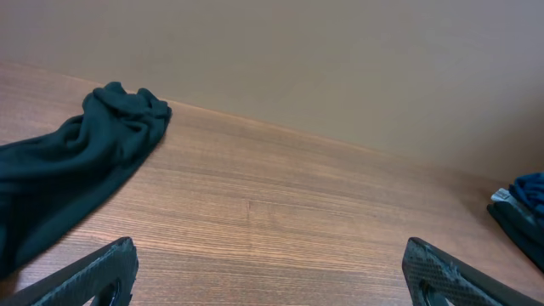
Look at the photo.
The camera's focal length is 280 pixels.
After going 22cm forward, am I still short of the fabric at column 66, row 167?
Answer: Nope.
what's the side-to-side gap from the fingers to the fabric at column 66, row 167
A rough figure will do. Use a full sentence.
Answer: I need to move sideways to line up with the fabric at column 66, row 167, and the move is 21cm to the left.
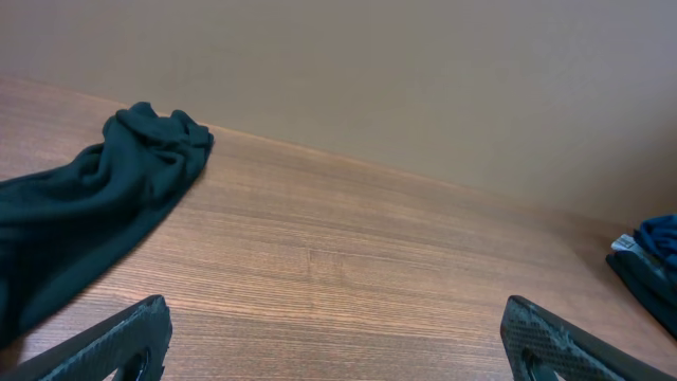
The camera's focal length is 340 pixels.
After going 40cm forward, am I still short of the black garment at column 80, row 210?
Answer: Nope.
what's the side-to-side gap from the fingers to the black garment at column 80, row 210
A rough figure will do. Use a full sentence.
Answer: I need to move sideways to line up with the black garment at column 80, row 210, and the move is 21cm to the left.
